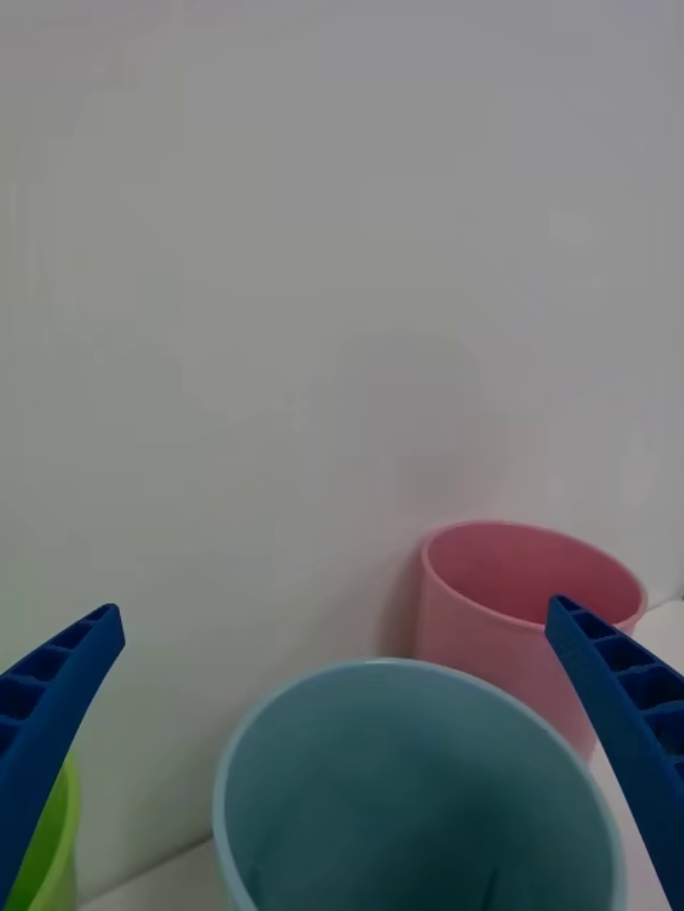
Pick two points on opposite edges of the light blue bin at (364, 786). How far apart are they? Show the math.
Real size ~ 16.2 cm
Edges: (215, 785), (594, 785)
Apparent size = 594 - 215 = 379 px
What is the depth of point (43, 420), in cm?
28.5
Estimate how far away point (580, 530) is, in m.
0.61
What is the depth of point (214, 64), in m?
0.28
